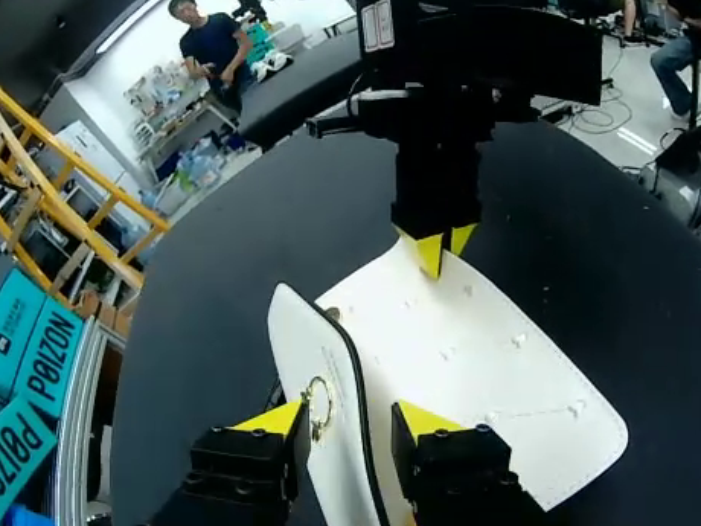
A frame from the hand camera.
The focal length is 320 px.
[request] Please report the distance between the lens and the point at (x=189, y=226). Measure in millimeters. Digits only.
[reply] 627
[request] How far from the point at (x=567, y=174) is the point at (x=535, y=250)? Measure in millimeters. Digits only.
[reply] 104
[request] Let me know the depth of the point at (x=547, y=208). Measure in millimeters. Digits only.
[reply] 244
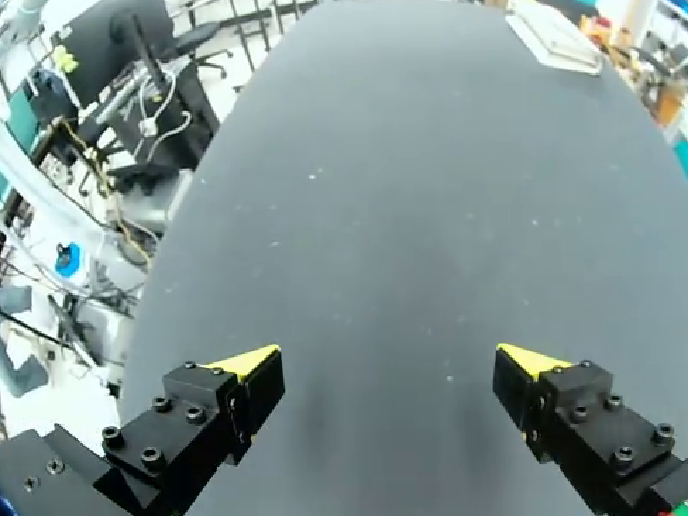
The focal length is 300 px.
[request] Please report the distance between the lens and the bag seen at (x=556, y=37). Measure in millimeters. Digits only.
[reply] 299
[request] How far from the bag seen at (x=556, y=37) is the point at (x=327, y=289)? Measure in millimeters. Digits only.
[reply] 534
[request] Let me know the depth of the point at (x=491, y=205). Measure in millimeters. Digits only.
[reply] 231
